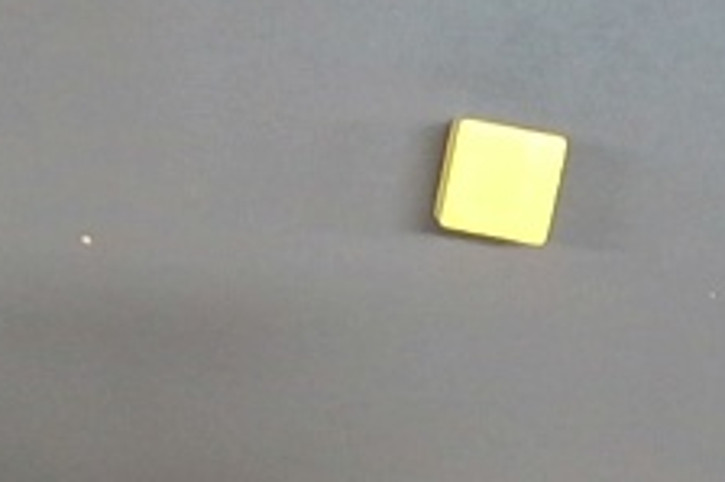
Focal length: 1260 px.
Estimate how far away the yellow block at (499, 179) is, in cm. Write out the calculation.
True span ≈ 5.0 cm
Opposite edges: (488, 238), (510, 127)
Apparent span = sqrt((510 - 488)^2 + (238 - 127)^2) = 113 px
Distance = focal length * true span / apparent span = 1260 * 5.0 / 113 = 55.8 cm
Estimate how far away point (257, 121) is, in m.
0.606
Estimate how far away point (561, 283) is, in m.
0.617
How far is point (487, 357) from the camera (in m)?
0.627
